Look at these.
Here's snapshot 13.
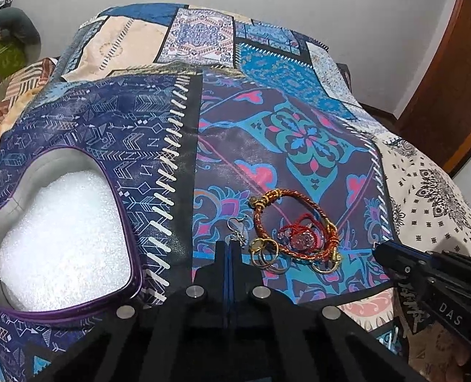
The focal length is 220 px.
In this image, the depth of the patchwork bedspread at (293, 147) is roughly 17.6 centimetres.
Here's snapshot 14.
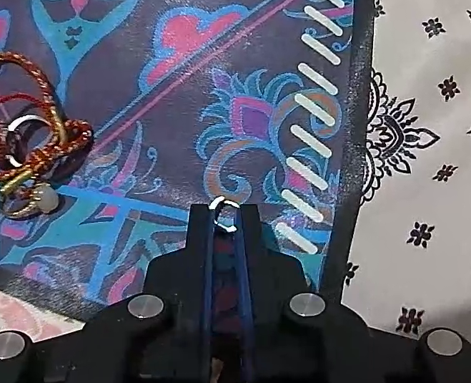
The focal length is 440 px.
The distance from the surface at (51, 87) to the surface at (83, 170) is 3.6 centimetres.
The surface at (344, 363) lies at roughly 6.8 centimetres from the camera.
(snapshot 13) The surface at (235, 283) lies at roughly 8.6 centimetres from the camera.
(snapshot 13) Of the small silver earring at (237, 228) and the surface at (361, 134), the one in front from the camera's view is the small silver earring at (237, 228).
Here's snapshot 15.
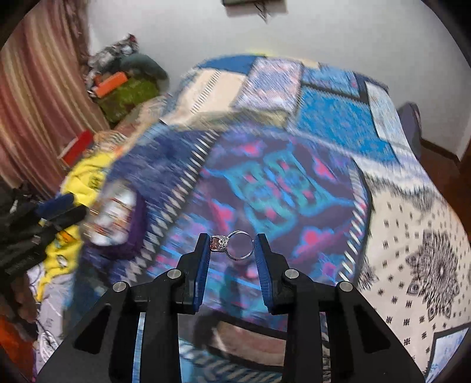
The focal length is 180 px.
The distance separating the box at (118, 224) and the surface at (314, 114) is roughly 47.2 centimetres.
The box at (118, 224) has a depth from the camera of 18.1 centimetres.
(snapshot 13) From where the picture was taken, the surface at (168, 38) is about 42.9 centimetres away.
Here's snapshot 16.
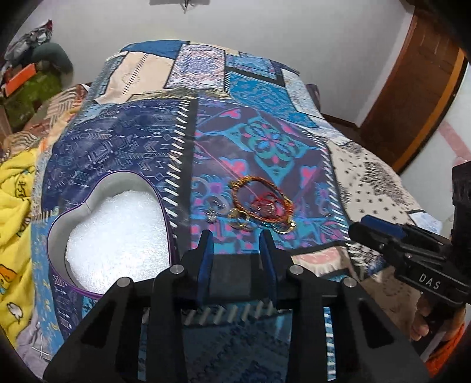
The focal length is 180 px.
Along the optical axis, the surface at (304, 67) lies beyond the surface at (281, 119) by 93.5 centimetres.
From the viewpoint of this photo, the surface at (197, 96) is 25.5 centimetres away.
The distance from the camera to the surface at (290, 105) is 51.8 centimetres.
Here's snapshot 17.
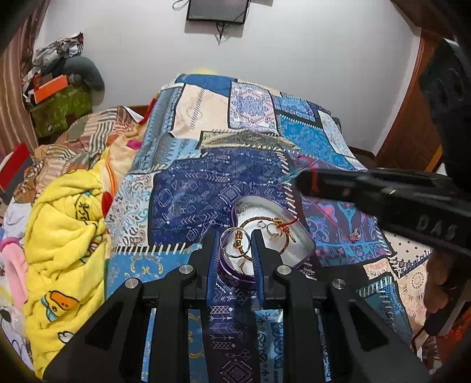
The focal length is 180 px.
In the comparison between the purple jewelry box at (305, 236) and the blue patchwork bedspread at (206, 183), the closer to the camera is the purple jewelry box.
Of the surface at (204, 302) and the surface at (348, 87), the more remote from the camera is the surface at (348, 87).
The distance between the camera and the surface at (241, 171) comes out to 27.1 centimetres.
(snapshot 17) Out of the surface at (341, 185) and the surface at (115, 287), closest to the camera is the surface at (341, 185).
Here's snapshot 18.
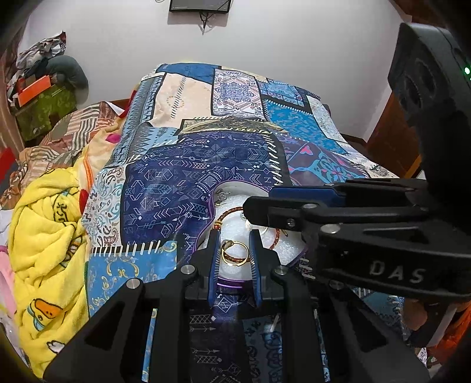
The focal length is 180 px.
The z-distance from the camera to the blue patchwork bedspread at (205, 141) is 24.2 centimetres.
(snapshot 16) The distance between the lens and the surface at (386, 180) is 22.6 centimetres.
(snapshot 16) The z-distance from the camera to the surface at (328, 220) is 20.2 centimetres.
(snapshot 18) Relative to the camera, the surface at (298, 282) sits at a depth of 6.6 centimetres.
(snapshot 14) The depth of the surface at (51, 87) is 15.1 centimetres.
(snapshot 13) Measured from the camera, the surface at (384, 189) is 19.8 centimetres away.
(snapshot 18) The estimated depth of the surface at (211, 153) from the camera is 23.7 centimetres.
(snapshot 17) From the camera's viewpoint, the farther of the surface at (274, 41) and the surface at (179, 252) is the surface at (274, 41).
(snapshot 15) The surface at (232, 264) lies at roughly 16.7 centimetres from the camera.
